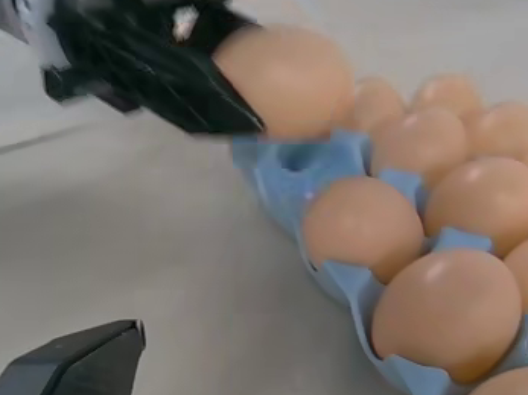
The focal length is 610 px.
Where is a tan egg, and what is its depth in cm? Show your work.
Location: (446, 313)
Edge pixels: (386, 290), (516, 331)
Size in the image = sqrt((516 - 386)^2 + (331 - 290)^2) = 136 px
Actual size: about 4.2 cm
Depth = focal length * actual size / size in the image = 610 * 4.2 / 136 = 18.8 cm
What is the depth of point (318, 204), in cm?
22.0
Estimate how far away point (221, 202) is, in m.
0.31
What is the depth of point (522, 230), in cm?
23.4
